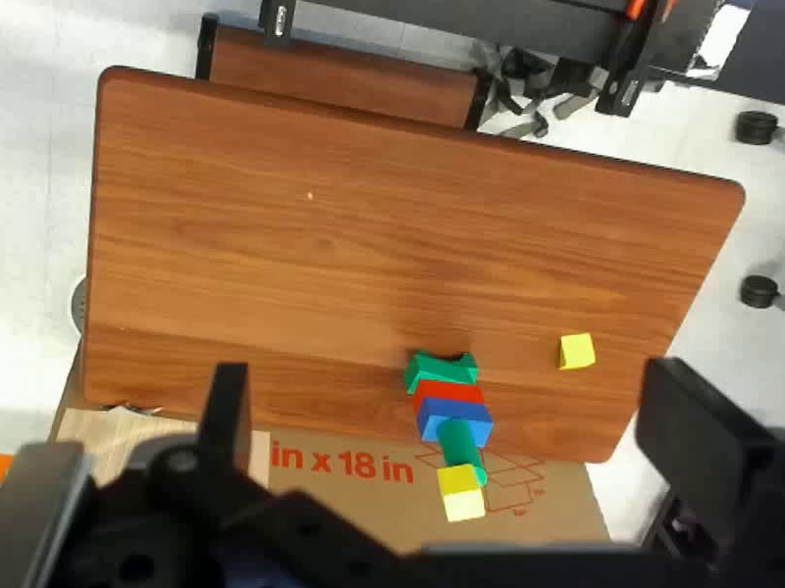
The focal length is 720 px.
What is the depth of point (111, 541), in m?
0.109
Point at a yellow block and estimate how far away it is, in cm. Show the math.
Position in the image: (455, 478)
Edges: (454, 466), (468, 519)
Size in the image = sqrt((468 - 454)^2 + (519 - 466)^2) = 55 px
Actual size: about 4.2 cm
Depth = focal length * actual size / size in the image = 720 * 4.2 / 55 = 55.0 cm
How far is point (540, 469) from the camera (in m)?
0.833
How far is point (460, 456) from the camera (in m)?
0.602
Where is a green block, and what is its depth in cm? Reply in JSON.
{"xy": [429, 368], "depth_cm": 70.2}
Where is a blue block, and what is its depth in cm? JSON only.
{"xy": [438, 410], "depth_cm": 64.6}
